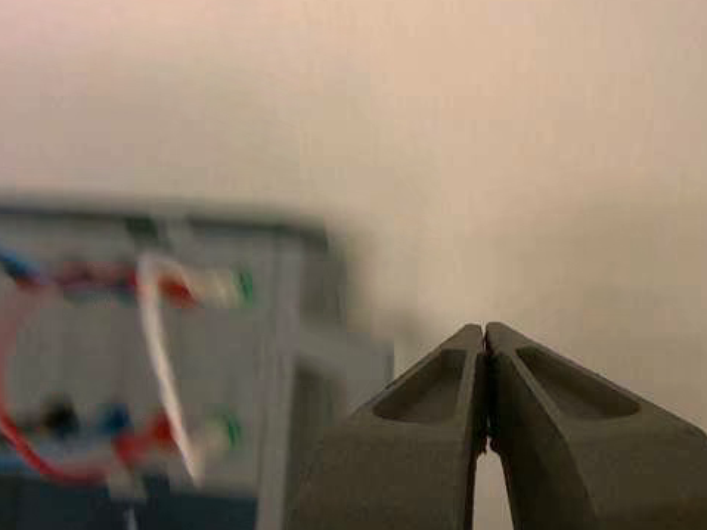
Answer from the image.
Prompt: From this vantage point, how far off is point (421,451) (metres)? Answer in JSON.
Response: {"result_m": 0.081}

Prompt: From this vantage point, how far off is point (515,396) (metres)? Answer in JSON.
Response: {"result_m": 0.104}

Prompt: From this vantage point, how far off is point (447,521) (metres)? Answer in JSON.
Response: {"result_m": 0.070}

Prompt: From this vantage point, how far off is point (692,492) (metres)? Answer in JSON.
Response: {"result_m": 0.067}

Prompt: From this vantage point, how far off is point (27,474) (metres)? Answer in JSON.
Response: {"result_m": 0.291}

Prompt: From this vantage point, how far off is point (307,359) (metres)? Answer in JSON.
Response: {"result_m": 0.268}

